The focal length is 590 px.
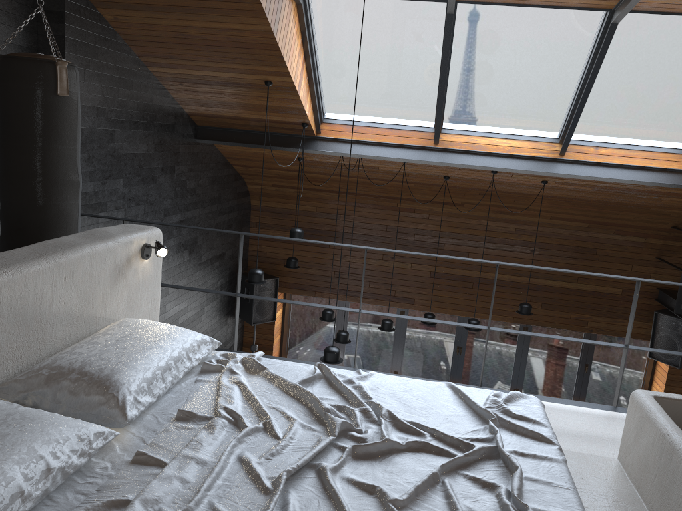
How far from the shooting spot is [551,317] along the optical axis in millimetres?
8626

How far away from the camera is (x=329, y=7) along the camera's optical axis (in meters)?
5.35

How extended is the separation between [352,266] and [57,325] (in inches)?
266

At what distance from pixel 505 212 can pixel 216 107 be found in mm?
4249

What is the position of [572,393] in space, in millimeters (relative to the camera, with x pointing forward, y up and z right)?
(9243, -2182, 3622)

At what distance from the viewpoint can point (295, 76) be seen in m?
5.35

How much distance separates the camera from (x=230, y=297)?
8578mm

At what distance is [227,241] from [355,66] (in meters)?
3.31

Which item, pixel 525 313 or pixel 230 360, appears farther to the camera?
pixel 525 313

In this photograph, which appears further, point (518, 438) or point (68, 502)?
point (518, 438)

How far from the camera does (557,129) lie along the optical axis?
616cm

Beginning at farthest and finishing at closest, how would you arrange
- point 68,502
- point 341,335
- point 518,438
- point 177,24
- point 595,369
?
1. point 595,369
2. point 341,335
3. point 177,24
4. point 518,438
5. point 68,502

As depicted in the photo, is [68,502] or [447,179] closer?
[68,502]

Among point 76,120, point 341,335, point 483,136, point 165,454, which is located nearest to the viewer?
point 165,454

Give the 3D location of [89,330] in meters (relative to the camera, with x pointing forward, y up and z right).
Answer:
(2.56, -0.33, -1.09)

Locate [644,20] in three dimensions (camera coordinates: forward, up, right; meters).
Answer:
(4.91, 1.95, 2.52)

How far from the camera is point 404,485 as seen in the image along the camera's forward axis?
1804 mm

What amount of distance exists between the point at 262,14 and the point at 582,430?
11.8 feet

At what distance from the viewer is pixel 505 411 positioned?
2.37m

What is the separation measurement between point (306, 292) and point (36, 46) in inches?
220

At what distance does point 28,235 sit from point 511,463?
284 centimetres

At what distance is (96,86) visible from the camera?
4.70 metres

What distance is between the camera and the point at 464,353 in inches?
370
